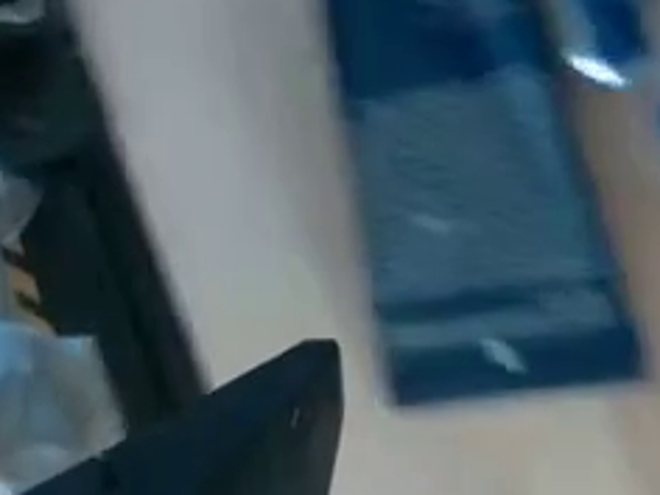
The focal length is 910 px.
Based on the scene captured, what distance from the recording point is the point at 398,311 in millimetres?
149

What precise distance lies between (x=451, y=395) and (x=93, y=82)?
3.41 inches

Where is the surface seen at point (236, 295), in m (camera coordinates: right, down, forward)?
(-0.015, 0.008, 0.170)

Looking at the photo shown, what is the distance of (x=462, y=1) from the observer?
0.13 metres

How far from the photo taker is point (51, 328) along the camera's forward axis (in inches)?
7.38

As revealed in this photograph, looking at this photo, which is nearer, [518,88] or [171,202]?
[518,88]

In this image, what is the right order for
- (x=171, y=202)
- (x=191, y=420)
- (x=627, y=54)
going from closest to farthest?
1. (x=191, y=420)
2. (x=627, y=54)
3. (x=171, y=202)

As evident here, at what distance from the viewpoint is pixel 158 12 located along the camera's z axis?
6.72 inches

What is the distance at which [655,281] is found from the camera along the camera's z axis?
138 mm

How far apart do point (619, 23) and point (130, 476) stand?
0.09 metres

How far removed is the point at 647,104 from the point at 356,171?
0.05m

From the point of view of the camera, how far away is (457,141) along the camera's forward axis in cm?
13.3

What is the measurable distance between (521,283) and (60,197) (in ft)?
0.29

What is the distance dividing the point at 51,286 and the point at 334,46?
80mm

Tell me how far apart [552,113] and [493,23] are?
0.01 m

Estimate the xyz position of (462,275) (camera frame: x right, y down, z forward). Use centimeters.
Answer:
(2.1, 0.4, 14.2)

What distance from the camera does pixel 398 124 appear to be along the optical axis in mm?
135

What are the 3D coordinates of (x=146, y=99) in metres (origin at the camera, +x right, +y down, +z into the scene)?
(-0.031, -0.027, 0.174)

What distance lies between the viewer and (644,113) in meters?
0.14

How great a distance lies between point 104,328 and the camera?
0.18 metres

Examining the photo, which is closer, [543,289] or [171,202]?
[543,289]

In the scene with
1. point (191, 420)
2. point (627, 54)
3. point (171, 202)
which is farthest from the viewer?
point (171, 202)

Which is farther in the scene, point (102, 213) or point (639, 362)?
point (102, 213)
